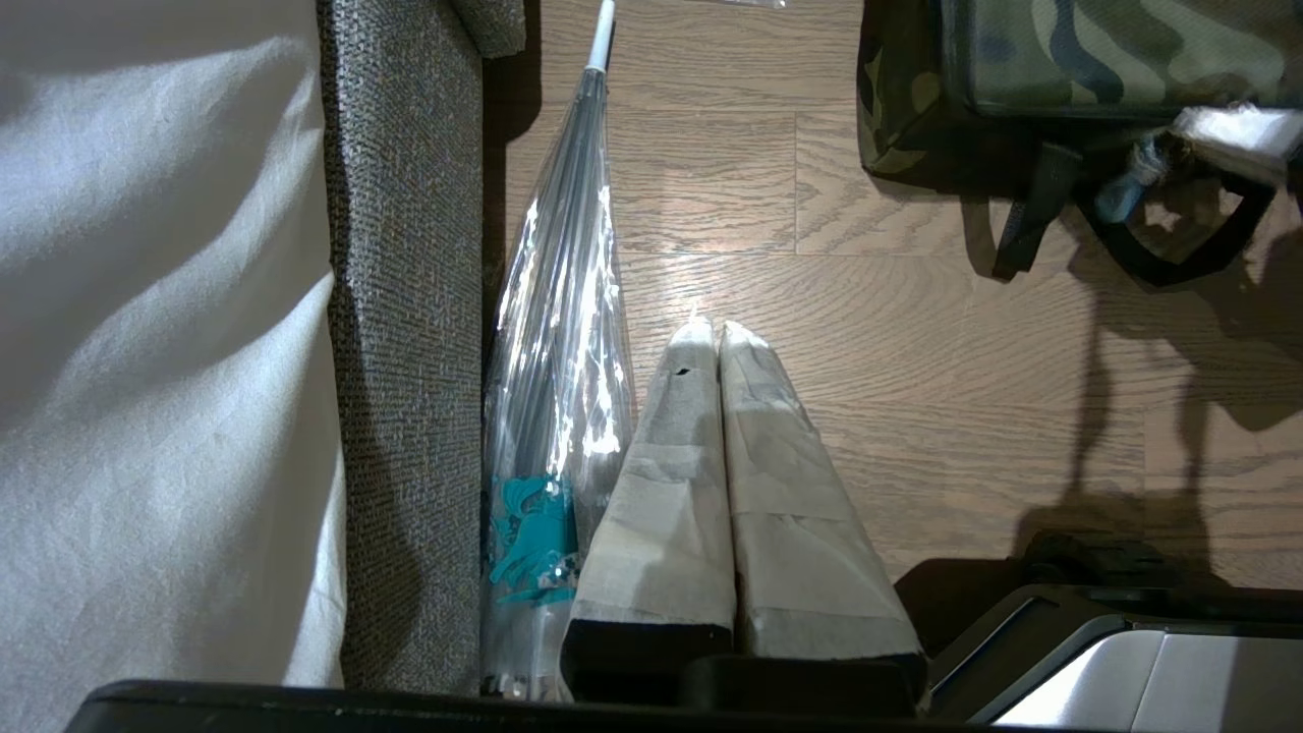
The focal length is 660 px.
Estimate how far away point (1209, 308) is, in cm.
58.5
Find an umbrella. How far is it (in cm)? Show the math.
Pixel: (558, 390)
Edge pixels: (494, 348), (627, 350)
Size in pixels = √((627 − 494)² + (350 − 348)²) = 133 px
Actual size ≈ 11.2 cm
Distance from the camera = focal length × actual size / size in pixels = 660 × 11.2 / 133 = 55.6 cm
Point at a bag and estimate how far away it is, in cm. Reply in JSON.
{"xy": [1015, 90], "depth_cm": 41.6}
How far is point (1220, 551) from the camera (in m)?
0.58
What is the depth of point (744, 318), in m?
0.59
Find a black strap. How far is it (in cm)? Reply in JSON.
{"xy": [1033, 212], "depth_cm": 48.7}
